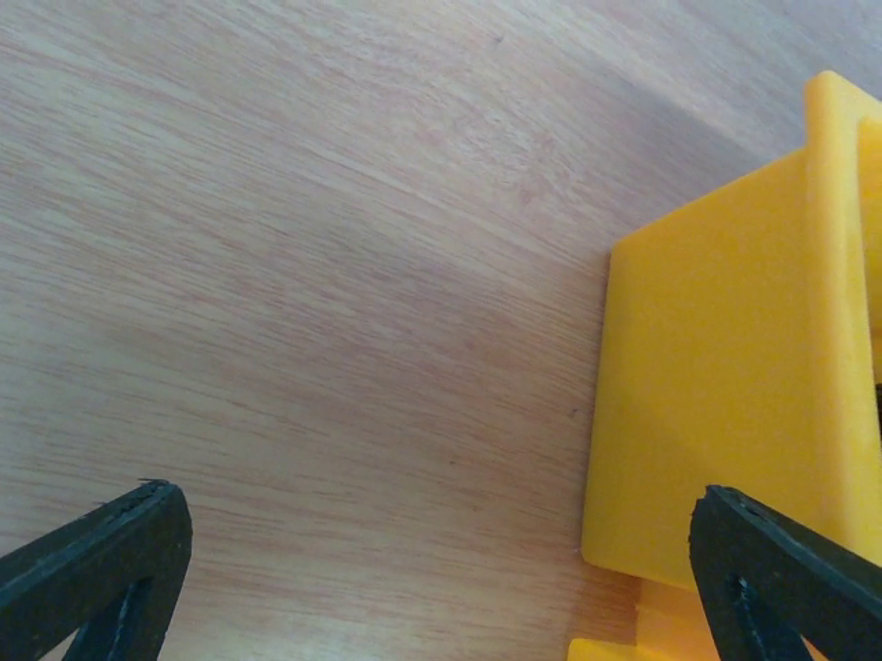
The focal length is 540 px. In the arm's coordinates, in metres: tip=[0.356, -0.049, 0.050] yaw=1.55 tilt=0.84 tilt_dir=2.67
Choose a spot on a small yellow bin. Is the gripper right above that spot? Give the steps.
Small yellow bin: pixel (742, 324)
Where the gripper would land: (366, 506)
Error right in the image: about 0.069 m
Error up in the image: about 0.041 m
Image right, in the arm's axes = (cos(yaw), sin(yaw)) = (cos(1.55), sin(1.55)) = (0.021, 1.000)
Image up, in the arm's axes = (-sin(yaw), cos(yaw)) = (-1.000, 0.021)
Move = error right * image right + error up * image up = 0.069 * (0.021, 1.000) + 0.041 * (-1.000, 0.021) = (-0.040, 0.070) m
Goal = tip + move = (0.356, -0.049) + (-0.040, 0.070) = (0.316, 0.021) m
Distance to move = sqrt((-0.040)^2 + 0.070^2) = 0.081 m
Lined up (within 0.02 m)? 0.081 >= 0.02, so no
